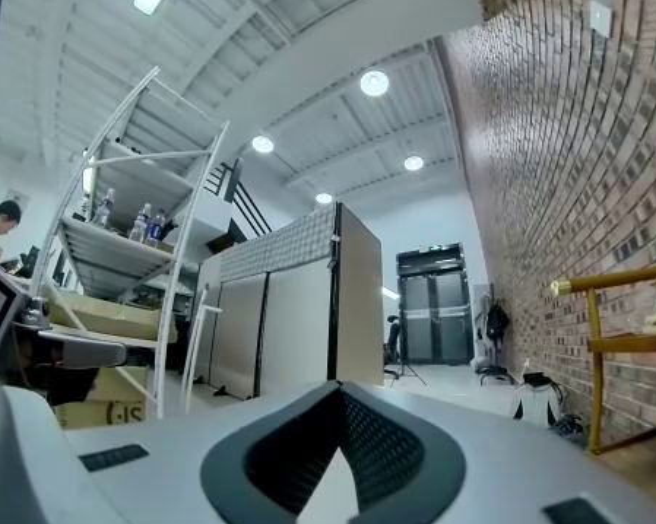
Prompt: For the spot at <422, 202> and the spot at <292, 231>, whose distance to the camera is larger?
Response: The spot at <422, 202>

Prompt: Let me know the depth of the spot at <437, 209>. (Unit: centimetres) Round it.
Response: 561cm

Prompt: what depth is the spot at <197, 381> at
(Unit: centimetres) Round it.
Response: 230cm

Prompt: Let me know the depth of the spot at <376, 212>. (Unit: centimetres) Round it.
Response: 674cm

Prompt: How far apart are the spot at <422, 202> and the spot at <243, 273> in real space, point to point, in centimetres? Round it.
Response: 541cm

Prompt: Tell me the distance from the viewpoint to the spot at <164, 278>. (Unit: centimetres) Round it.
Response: 352cm

